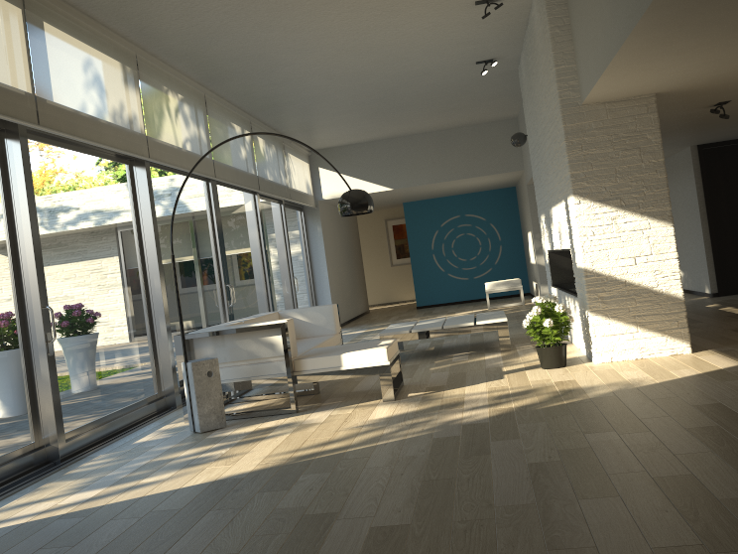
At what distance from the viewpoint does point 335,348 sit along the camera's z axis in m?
6.66

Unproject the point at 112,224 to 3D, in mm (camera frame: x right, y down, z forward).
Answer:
(-1984, -403, 6705)

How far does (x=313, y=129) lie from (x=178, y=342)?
22.6 ft

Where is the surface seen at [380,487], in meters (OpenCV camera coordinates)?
(0.05, 0.90, 3.79)

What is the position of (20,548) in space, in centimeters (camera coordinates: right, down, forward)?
(-141, 110, 351)

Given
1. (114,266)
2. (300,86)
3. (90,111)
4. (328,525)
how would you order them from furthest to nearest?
1. (300,86)
2. (114,266)
3. (90,111)
4. (328,525)

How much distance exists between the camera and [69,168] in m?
6.09

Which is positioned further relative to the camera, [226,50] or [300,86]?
[300,86]

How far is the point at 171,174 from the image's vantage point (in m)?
7.94

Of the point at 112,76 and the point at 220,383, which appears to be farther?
the point at 112,76

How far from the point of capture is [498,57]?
31.7 feet

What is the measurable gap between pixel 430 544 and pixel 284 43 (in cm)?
580

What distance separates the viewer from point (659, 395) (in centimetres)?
514

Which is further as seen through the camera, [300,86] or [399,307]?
[399,307]

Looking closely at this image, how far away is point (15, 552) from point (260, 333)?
297 cm

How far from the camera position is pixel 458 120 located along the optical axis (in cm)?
1377

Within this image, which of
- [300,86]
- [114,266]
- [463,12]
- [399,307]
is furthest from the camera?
[399,307]

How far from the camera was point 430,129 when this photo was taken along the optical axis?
1428 centimetres

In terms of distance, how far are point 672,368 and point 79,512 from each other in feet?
13.0

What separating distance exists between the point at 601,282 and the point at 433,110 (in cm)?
633

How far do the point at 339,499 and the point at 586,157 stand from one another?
397 centimetres

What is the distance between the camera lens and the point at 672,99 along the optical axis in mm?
7123

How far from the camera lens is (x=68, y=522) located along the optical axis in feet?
12.6
